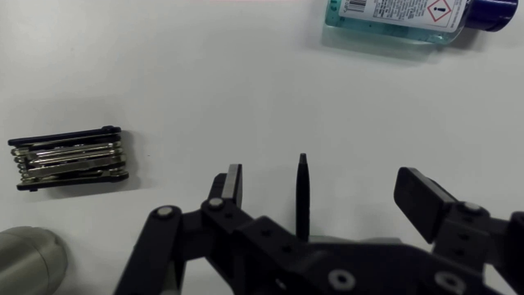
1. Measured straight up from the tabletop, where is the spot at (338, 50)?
0 mm
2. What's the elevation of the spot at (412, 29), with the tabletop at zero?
24 mm
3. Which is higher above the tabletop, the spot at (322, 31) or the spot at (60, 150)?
the spot at (60, 150)
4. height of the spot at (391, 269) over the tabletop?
147 mm
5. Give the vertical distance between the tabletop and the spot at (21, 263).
39 mm
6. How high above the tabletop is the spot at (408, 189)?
75 mm
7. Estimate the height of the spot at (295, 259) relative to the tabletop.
151 mm
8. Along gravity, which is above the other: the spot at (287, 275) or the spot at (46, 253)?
the spot at (287, 275)
